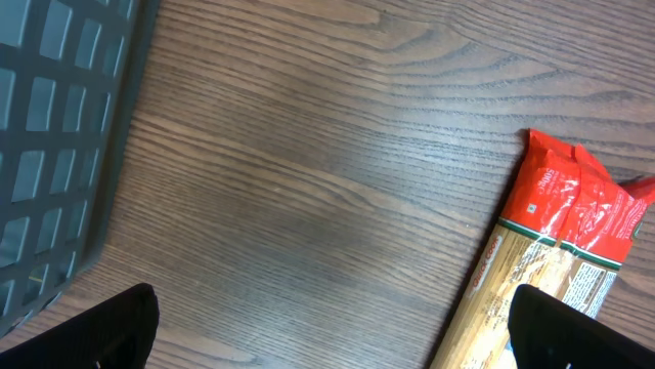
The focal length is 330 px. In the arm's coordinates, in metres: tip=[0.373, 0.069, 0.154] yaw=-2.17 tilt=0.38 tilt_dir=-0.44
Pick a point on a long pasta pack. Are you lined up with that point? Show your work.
Long pasta pack: at (569, 221)
Spot straight below the gripper: (340, 213)
Error right in the picture ≈ 0.151 m
Error up in the picture ≈ 0.002 m
Picture right, in the arm's axes = (cos(yaw), sin(yaw)) = (cos(-2.17), sin(-2.17)) = (-0.564, -0.826)
Picture up, in the arm's axes = (-sin(yaw), cos(yaw)) = (0.826, -0.564)
Move = error right × picture right + error up × picture up = 0.151 × (-0.564, -0.826) + 0.002 × (0.826, -0.564) = (-0.084, -0.126) m
Target = tip + move = (0.373, 0.069) + (-0.084, -0.126) = (0.289, -0.057) m
Length of the move = √((-0.084)² + (-0.126)²) = 0.151 m
Lined up (within 0.02 m)? 0.151 ≥ 0.02, so no
